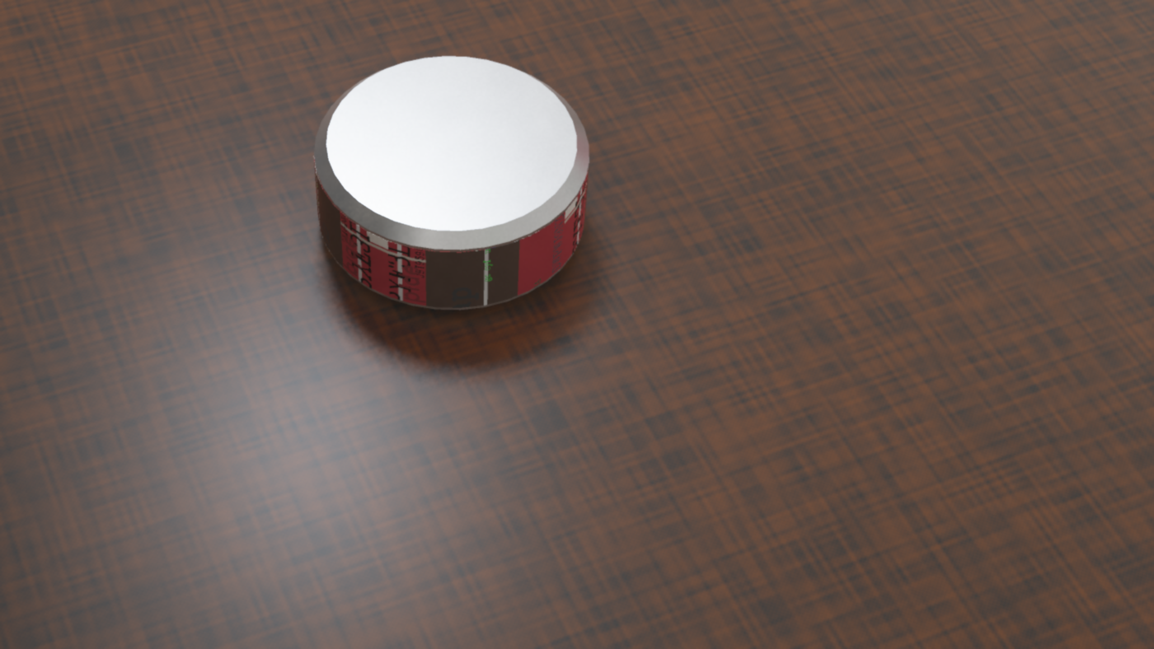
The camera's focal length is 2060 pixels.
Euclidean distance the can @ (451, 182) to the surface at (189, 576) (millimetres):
143
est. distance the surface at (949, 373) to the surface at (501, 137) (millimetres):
155
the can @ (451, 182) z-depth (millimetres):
621
